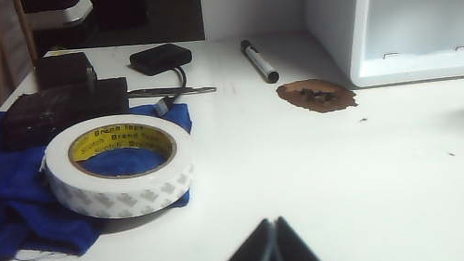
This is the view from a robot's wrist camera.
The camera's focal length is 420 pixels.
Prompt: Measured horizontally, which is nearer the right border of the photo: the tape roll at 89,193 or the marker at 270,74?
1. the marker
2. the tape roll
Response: 1

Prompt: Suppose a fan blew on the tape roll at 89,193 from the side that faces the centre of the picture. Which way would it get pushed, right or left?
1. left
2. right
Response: 1

